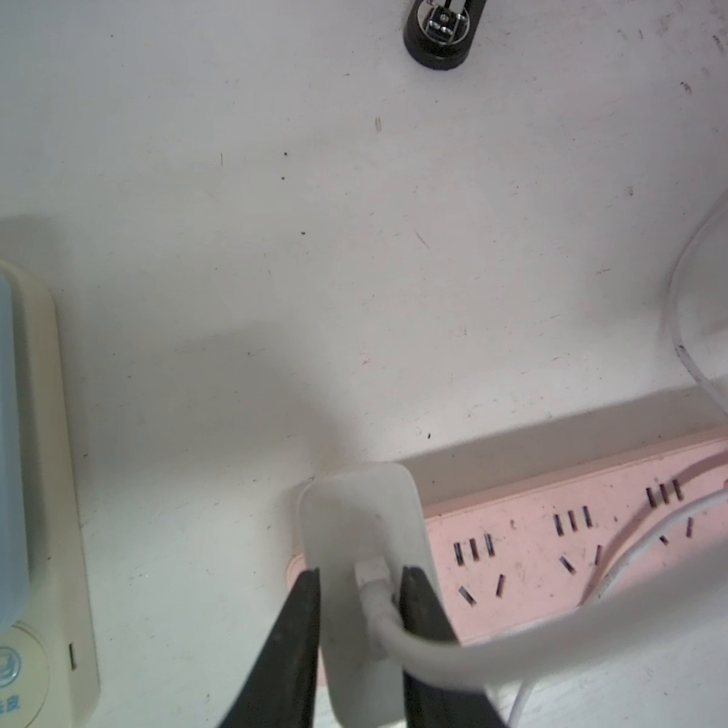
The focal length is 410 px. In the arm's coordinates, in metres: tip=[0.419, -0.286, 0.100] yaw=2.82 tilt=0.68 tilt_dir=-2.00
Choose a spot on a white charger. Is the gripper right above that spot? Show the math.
White charger: at (354, 516)
Going straight down, the gripper lands at: (362, 589)
Error right in the image: about -0.001 m
Error up in the image: about 0.015 m
Image right, in the arm's axes = (cos(yaw), sin(yaw)) = (cos(2.82), sin(2.82)) = (-0.949, 0.316)
Image up, in the arm's axes = (-sin(yaw), cos(yaw)) = (-0.316, -0.949)
Move = error right * image right + error up * image up = -0.001 * (-0.949, 0.316) + 0.015 * (-0.316, -0.949) = (-0.004, -0.015) m
Target = tip + move = (0.419, -0.286) + (-0.004, -0.015) = (0.415, -0.301) m
Length of the move = sqrt((-0.004)^2 + (-0.015)^2) = 0.016 m
Lined up (within 0.02 m)? 0.016 < 0.02, so yes
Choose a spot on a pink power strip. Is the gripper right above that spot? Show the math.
Pink power strip: at (574, 568)
Going straight down, the gripper lands at: (362, 589)
Error right in the image: about 0.090 m
Error up in the image: about -0.013 m, after correcting for the viewing angle (in raw pixels, the point is above the landing spot)
Image right, in the arm's axes = (cos(yaw), sin(yaw)) = (cos(2.82), sin(2.82)) = (-0.949, 0.316)
Image up, in the arm's axes = (-sin(yaw), cos(yaw)) = (-0.316, -0.949)
Move = error right * image right + error up * image up = 0.090 * (-0.949, 0.316) + (-0.013) * (-0.316, -0.949) = (-0.081, 0.041) m
Target = tip + move = (0.419, -0.286) + (-0.081, 0.041) = (0.338, -0.245) m
Length of the move = sqrt((-0.081)^2 + 0.041^2) = 0.091 m
Lined up (within 0.02 m)? 0.091 >= 0.02, so no
